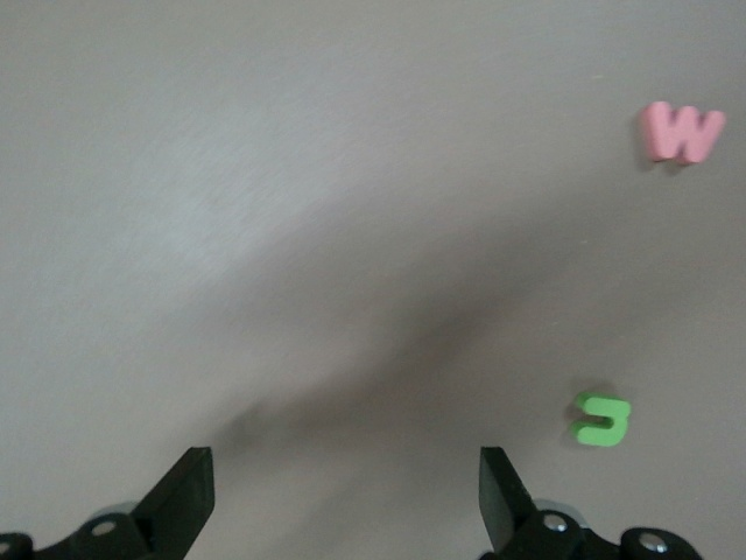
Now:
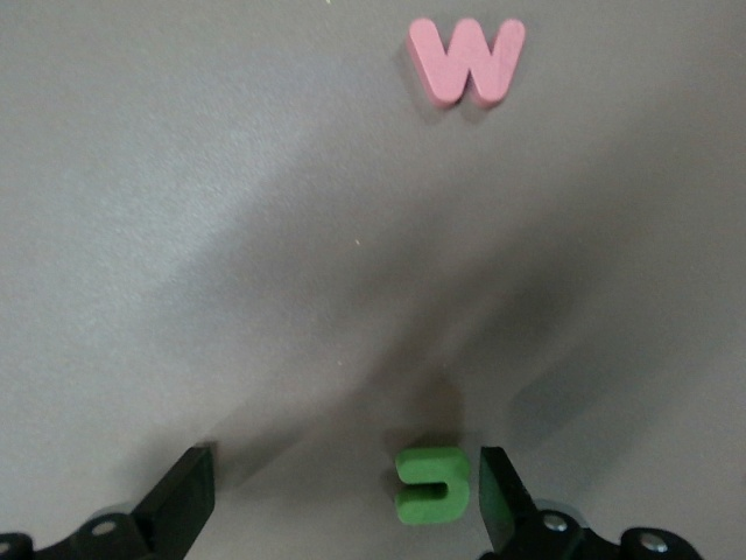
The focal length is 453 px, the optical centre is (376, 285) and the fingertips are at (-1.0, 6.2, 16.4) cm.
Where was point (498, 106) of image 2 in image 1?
[692, 165]
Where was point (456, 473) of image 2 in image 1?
[622, 412]
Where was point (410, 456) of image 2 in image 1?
[592, 395]
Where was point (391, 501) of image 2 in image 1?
[566, 426]
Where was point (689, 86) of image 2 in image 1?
out of view
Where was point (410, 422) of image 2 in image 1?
[596, 373]
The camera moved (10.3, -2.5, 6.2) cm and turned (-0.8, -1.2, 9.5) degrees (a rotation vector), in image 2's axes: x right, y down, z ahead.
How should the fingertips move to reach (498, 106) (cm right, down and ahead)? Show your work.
Same point in image 1: (692, 165)
Lens distortion: small
Without the rotation = (692, 165) rotated by (0.8, 1.2, -9.5) degrees = (682, 104)
Parallax in x = 682 - 498 = 184 px
Pixels from centre = 682 - 376 = 306 px
Depth = (focal length × move right - pixels from centre × move ahead) / parallax = (453 × 10.3 - 306 × 6.2) / 184 = (4665.9 - 1897.2) / 184 = 2768.7 / 184 = 15.0 cm
Right of the camera = (x - centre x) × depth / focal length = (498 - 376) × 15.0 / 453 = 4.0 cm
Down from the camera = (y - centre y) × depth / focal length = (106 - 285) × 15.0 / 453 = -5.9 cm
Offset = (right, down, depth) - fingertips = (4.0, -5.9, 15.0) - (-1.0, 6.2, 16.4) = (5.0, -12.1, -1.4) cm
Between the fingers? no
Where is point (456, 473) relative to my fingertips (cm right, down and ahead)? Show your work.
Same point in image 1: (622, 412)
Lens distortion: small
Without the rotation = (622, 412) rotated by (0.8, 1.2, -9.5) degrees = (651, 363)
Parallax in x = 651 - 456 = 195 px
Pixels from centre = 651 - 376 = 275 px
Depth = (focal length × move right - pixels from centre × move ahead) / parallax = (453 × 10.3 - 275 × 6.2) / 195 = (4665.9 - 1705) / 195 = 2960.9 / 195 = 15.2 cm
Right of the camera = (x - centre x) × depth / focal length = (456 - 376) × 15.2 / 453 = 2.7 cm
Down from the camera = (y - centre y) × depth / focal length = (473 - 285) × 15.2 / 453 = 6.3 cm
Offset = (right, down, depth) - fingertips = (2.7, 6.3, 15.2) - (-1.0, 6.2, 16.4) = (3.7, 0.1, -1.2) cm
Between the fingers? maybe
